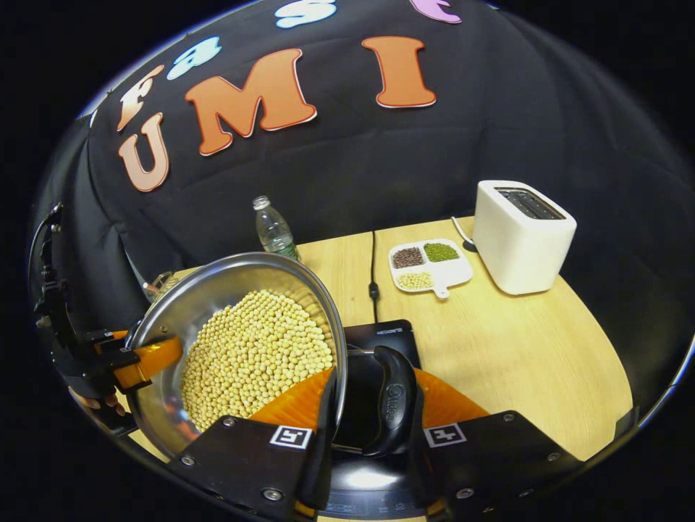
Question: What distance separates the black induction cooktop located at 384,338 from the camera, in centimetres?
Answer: About 28.0 cm.

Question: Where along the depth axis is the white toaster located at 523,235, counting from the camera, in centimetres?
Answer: About 25.5 cm.

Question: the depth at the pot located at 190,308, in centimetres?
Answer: About 23.2 cm.

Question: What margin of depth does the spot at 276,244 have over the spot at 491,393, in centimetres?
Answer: About 22.0 cm.

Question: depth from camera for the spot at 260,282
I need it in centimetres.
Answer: About 23.8 cm.

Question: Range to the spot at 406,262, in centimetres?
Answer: About 46.2 cm.

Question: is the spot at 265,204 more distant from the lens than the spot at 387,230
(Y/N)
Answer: N.

